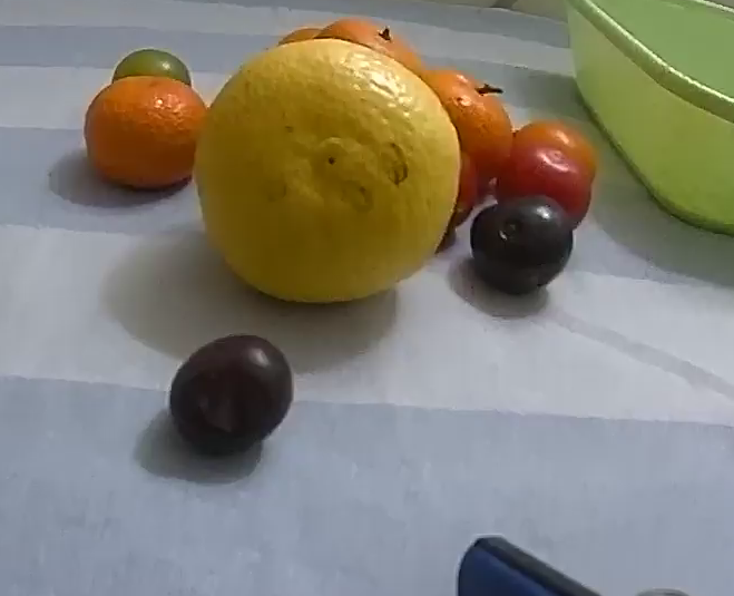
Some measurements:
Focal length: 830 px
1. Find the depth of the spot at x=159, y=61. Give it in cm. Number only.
27.1
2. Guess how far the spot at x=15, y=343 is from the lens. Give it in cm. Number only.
18.3
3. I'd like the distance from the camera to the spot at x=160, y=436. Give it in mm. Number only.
171
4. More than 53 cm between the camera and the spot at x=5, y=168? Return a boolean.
false
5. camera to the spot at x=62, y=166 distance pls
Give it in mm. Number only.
249
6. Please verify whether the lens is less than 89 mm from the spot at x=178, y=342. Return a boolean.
false
